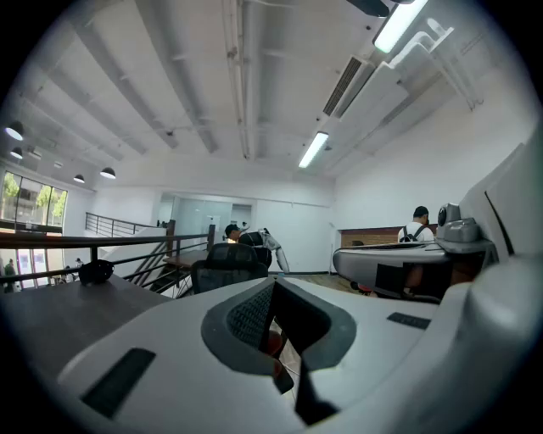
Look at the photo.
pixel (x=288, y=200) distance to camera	3.8 metres
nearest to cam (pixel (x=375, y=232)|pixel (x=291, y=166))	pixel (x=375, y=232)
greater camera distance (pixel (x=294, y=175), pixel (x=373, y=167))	pixel (x=294, y=175)
